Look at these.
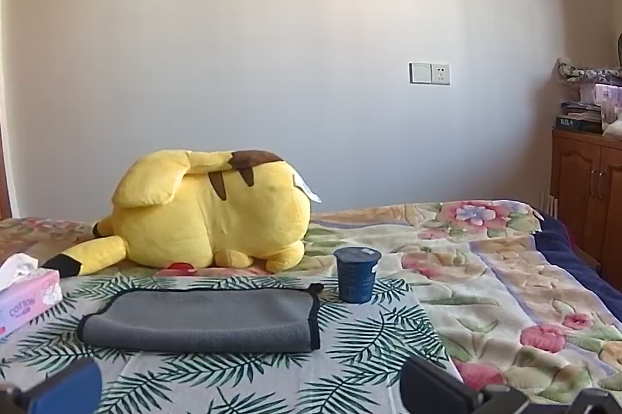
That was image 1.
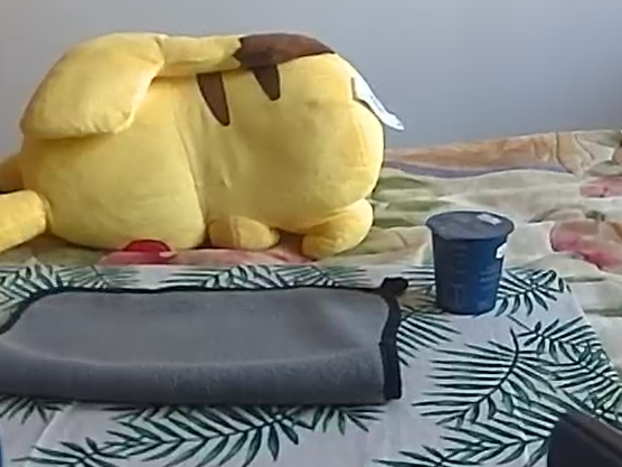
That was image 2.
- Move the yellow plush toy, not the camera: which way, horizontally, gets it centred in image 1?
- right
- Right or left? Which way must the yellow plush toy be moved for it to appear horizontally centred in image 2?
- right
